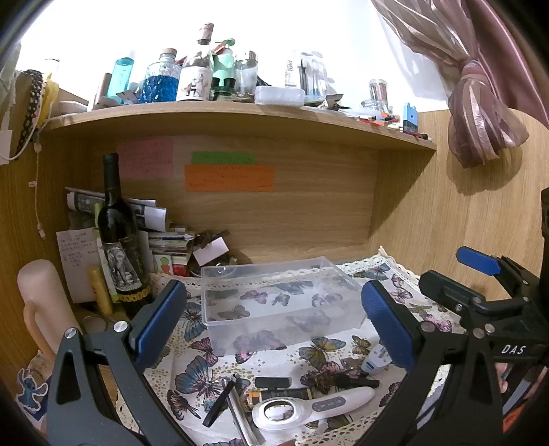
Does the photo show a dark wine bottle?
Answer: yes
Estimate how far from the lens the spot at pixel (214, 367) is. (in centimetres)
Answer: The distance between the camera and the spot at pixel (214, 367) comes out to 23.2 centimetres.
does the camera sit more than 10 centimetres from the spot at pixel (284, 396)
Answer: yes
